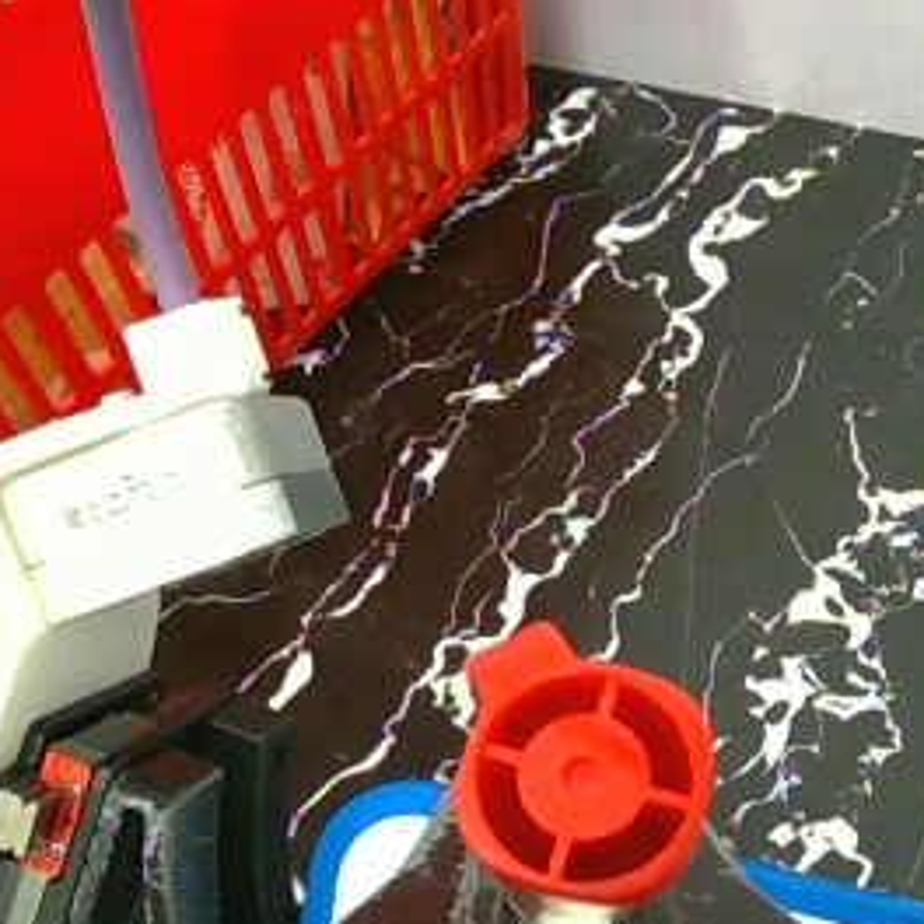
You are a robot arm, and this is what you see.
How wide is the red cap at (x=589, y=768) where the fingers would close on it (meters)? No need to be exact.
0.02 meters

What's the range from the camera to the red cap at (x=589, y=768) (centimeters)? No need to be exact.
10 centimeters

